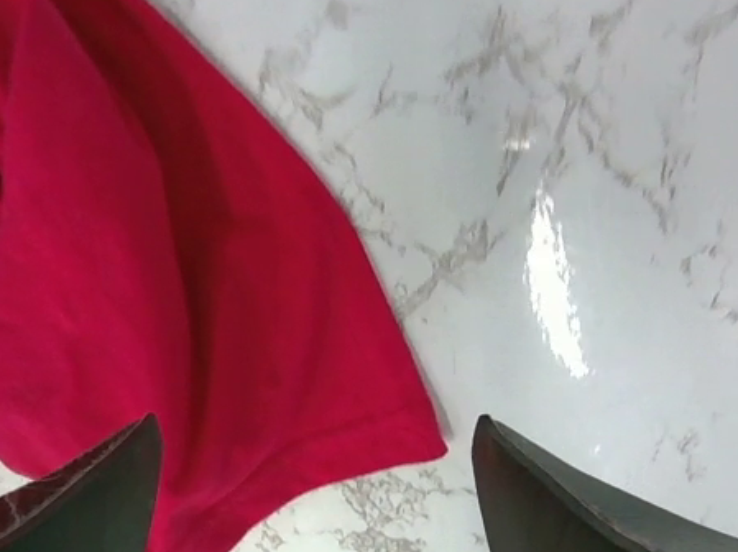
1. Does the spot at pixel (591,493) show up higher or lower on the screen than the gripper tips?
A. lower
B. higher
A. lower
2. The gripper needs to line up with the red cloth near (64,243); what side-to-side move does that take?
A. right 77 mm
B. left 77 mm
B. left 77 mm
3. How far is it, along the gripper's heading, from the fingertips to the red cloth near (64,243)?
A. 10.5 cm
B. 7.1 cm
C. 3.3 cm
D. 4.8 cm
B. 7.1 cm
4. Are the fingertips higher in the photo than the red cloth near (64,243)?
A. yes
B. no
B. no
